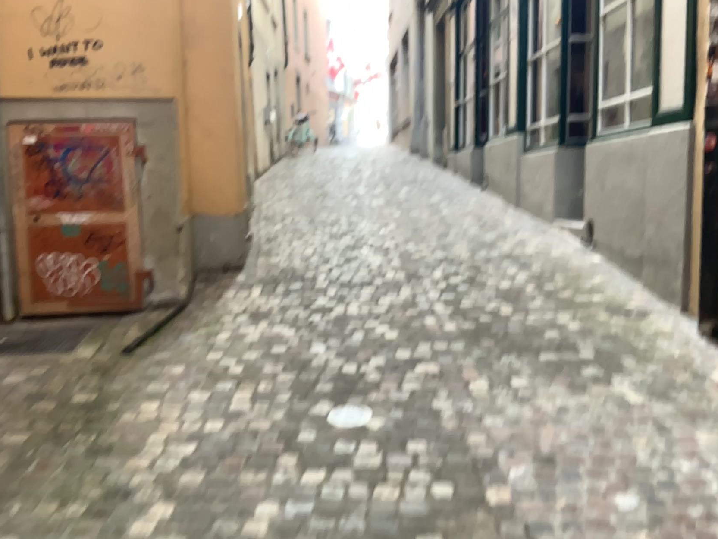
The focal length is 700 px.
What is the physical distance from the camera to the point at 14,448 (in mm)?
2742

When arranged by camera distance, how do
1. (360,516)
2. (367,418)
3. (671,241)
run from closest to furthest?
(360,516), (367,418), (671,241)

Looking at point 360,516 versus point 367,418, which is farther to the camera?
point 367,418

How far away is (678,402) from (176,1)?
3849mm

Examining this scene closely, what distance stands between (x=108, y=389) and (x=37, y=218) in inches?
74.9

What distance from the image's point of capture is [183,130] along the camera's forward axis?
4.81 m

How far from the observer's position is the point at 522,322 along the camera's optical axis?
4.33 m

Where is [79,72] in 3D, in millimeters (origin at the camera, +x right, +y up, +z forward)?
(-1841, 1294, 4614)

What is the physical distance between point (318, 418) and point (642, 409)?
4.75 feet

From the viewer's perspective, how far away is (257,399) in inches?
127

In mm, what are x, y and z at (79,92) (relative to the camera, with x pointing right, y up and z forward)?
(-1852, 1173, 4639)

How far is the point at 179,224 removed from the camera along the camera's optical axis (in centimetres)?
485

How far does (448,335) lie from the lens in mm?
4137

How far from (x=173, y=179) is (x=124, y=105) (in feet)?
1.90

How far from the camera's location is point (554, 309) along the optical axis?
4543mm

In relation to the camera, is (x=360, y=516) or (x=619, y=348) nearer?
(x=360, y=516)

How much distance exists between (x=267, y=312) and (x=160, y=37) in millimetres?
1964

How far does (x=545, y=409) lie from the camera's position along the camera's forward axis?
10.3 ft

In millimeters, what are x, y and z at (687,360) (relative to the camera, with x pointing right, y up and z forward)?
(1733, -482, 3679)

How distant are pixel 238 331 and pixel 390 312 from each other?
1.00m

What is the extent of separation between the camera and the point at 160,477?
2.54 metres

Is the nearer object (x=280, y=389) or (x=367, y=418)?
(x=367, y=418)

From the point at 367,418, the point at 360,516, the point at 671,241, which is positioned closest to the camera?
the point at 360,516
